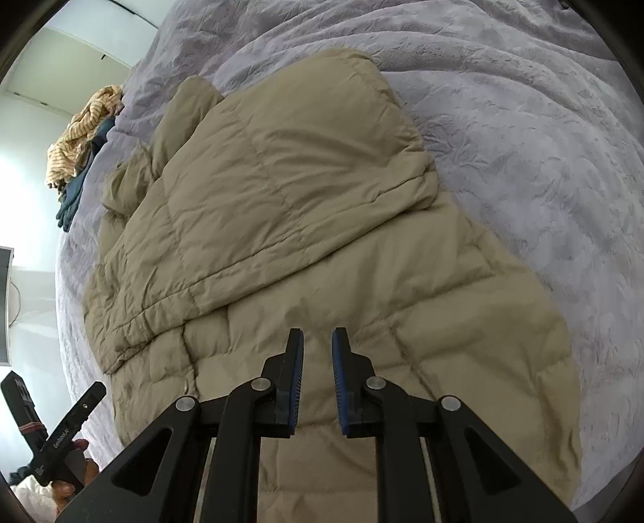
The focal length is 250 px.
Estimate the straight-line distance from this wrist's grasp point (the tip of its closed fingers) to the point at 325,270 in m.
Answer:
0.043

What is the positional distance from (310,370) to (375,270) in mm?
72

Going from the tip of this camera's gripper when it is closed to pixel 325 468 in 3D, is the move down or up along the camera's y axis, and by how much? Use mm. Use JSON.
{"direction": "down", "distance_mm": 84}

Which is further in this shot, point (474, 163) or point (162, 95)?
point (162, 95)

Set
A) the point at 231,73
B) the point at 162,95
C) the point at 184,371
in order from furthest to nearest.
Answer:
1. the point at 162,95
2. the point at 231,73
3. the point at 184,371

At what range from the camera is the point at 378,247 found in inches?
5.44

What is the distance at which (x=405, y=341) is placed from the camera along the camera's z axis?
0.421 ft

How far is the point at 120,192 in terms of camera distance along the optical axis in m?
0.246

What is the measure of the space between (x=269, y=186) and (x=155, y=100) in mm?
503

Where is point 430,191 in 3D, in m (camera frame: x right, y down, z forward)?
(0.068, -0.050, 0.131)

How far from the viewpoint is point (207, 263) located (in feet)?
0.537

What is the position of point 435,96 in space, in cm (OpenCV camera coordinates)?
(10.5, -15.7, 15.8)

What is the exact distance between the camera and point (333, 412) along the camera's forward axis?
0.130 metres

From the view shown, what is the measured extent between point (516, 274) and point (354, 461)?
14.6 centimetres

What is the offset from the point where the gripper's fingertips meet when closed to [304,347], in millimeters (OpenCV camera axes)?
(-9, 8, 19)

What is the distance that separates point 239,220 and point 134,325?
186 mm

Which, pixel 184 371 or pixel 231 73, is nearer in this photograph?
pixel 184 371

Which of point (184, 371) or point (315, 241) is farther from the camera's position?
point (184, 371)

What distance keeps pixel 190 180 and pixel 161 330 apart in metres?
0.146

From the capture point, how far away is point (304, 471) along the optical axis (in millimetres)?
124

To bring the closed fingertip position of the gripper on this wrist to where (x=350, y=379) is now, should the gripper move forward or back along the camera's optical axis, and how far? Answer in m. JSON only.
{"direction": "back", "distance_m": 0.051}

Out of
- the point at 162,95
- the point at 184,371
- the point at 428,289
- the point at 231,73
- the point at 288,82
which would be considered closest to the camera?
the point at 428,289

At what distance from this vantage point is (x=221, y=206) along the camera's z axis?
6.17 inches

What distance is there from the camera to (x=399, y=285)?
0.132 metres

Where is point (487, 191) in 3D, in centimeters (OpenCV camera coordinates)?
(12.7, -6.2, 14.4)

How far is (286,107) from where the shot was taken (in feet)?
0.479

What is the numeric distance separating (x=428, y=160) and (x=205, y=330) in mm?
213
